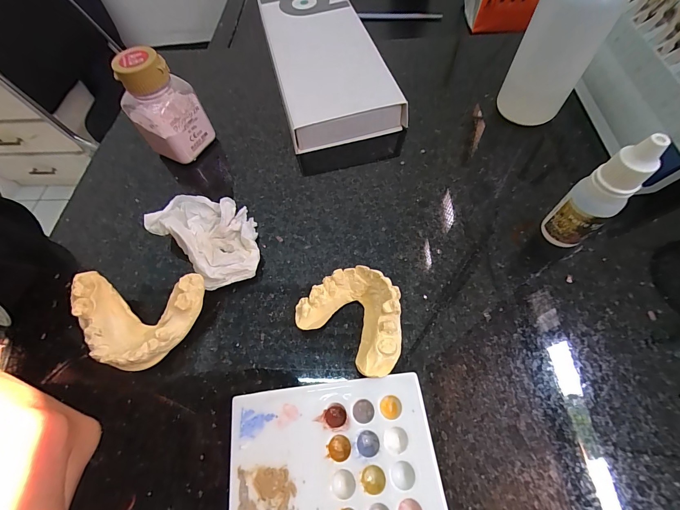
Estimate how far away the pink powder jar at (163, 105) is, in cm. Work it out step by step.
Endpoints: (117, 53), (198, 157)
Physical size ≈ 9.9 cm
Size in pixels = √((198 - 117)² + (157 - 53)²) = 132 px
Focal length ≈ 310 px
Distance = focal length × physical size / size in pixels = 310 × 9.9 / 132 = 23.2 cm
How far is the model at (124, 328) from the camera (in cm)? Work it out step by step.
Endpoints: (70, 308), (202, 308)
Physical size ≈ 7.4 cm
Size in pixels = 202 - 70 = 132 px
Distance = focal length × physical size / size in pixels = 310 × 7.4 / 132 = 17.4 cm
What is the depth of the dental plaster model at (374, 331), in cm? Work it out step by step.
Endpoints: (364, 266), (364, 376)
Physical size ≈ 6.2 cm
Size in pixels = 376 - 266 = 110 px
Distance = focal length × physical size / size in pixels = 310 × 6.2 / 110 = 17.5 cm
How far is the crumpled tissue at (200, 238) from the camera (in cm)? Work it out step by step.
Endpoints: (143, 224), (257, 224)
Physical size ≈ 7.5 cm
Size in pixels = 257 - 143 = 114 px
Distance = focal length × physical size / size in pixels = 310 × 7.5 / 114 = 20.4 cm
